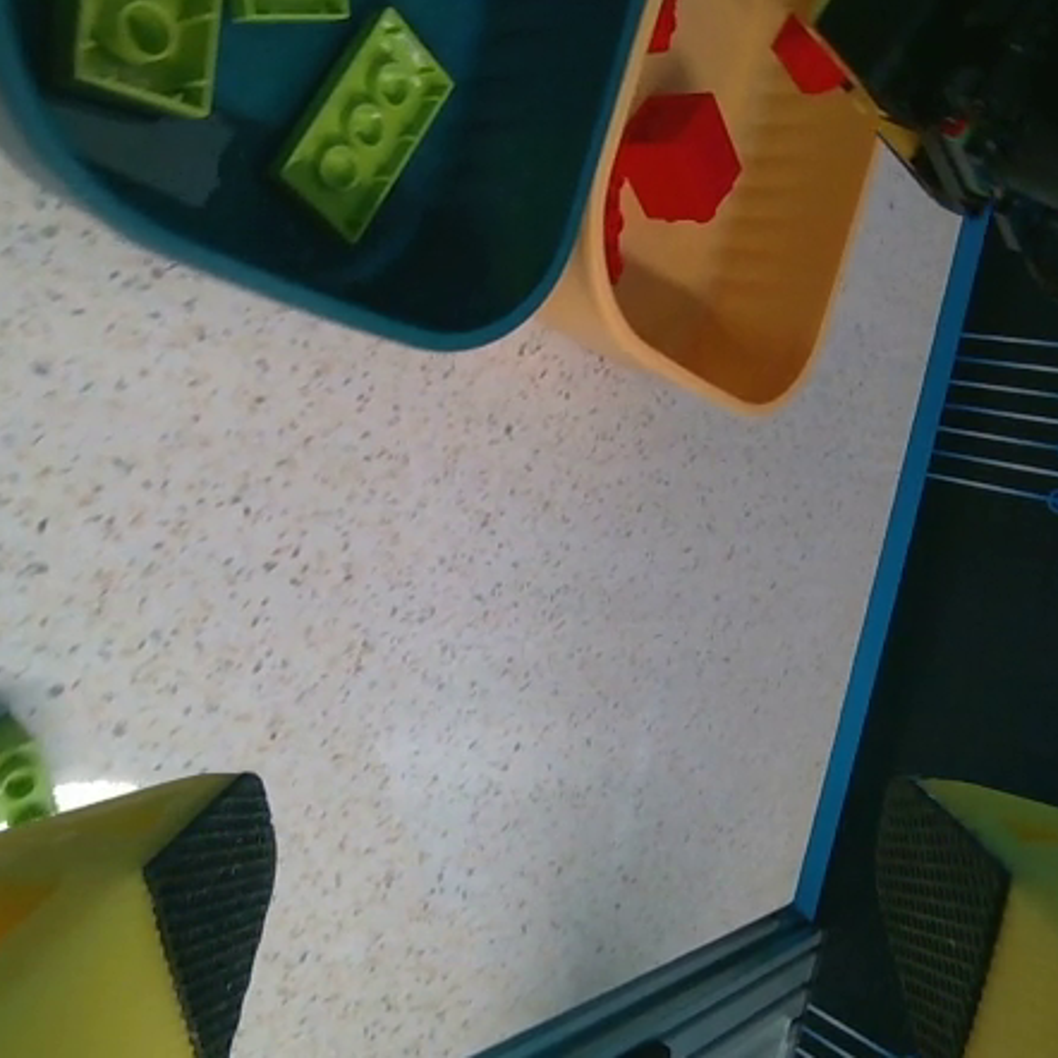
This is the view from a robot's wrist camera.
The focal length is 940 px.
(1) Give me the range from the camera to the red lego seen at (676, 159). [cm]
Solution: 36.4
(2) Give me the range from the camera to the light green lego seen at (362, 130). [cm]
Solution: 28.3
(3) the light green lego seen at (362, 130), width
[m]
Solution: 0.033
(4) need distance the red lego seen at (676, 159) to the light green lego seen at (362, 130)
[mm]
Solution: 134
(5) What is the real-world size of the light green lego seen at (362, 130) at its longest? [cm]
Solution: 6.2
